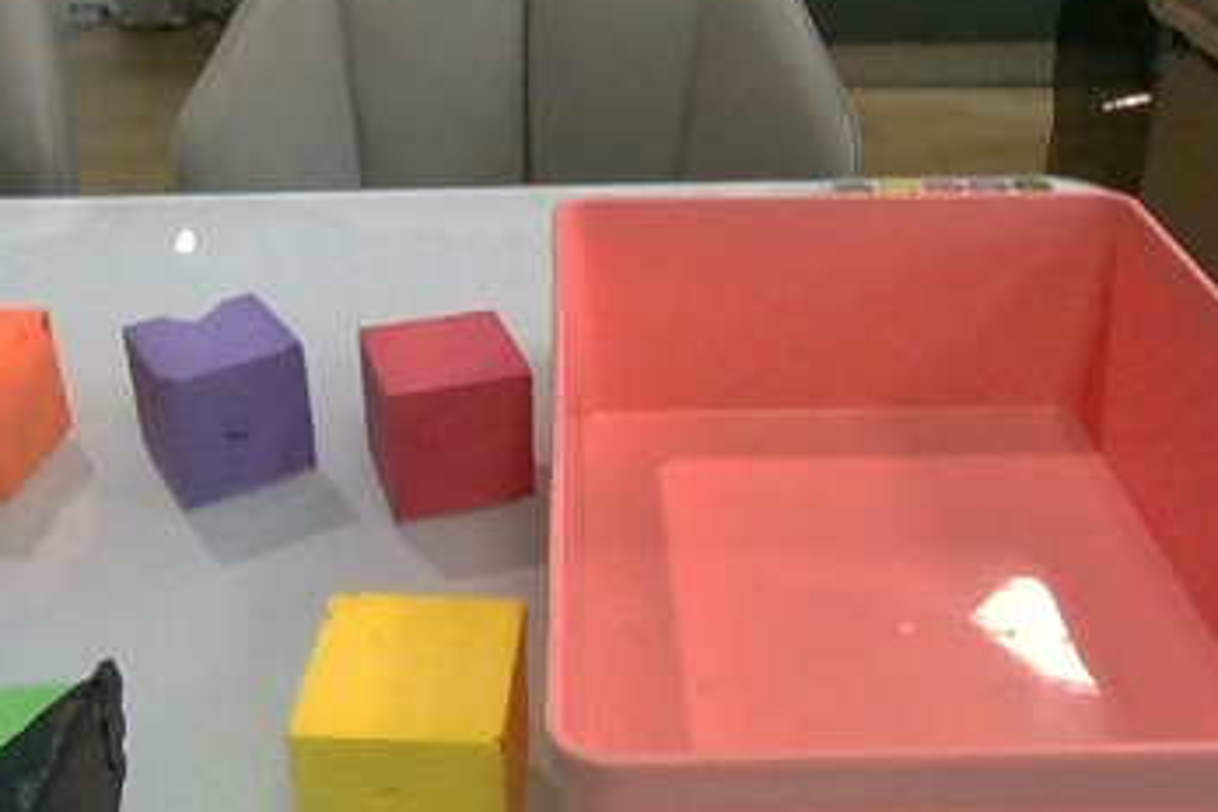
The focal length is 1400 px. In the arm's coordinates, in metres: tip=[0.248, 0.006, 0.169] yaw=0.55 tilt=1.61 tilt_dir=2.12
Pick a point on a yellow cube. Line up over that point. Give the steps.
Yellow cube: at (407, 733)
Spot straight below the gripper: below the picture
Error right in the picture ≈ -0.047 m
Error up in the picture ≈ 0.210 m
Picture right, in the arm's axes = (cos(yaw), sin(yaw)) = (cos(0.55), sin(0.55)) = (0.853, 0.523)
Picture up, in the arm's axes = (-sin(yaw), cos(yaw)) = (-0.523, 0.853)
Move = error right × picture right + error up × picture up = -0.047 × (0.853, 0.523) + 0.210 × (-0.523, 0.853) = (-0.150, 0.155) m
New position = tip + move = (0.248, 0.006) + (-0.150, 0.155) = (0.098, 0.161) m
Length of the move = √((-0.150)² + 0.155²) = 0.216 m
Lined up already (within 0.02 m)? 0.216 ≥ 0.02, so no
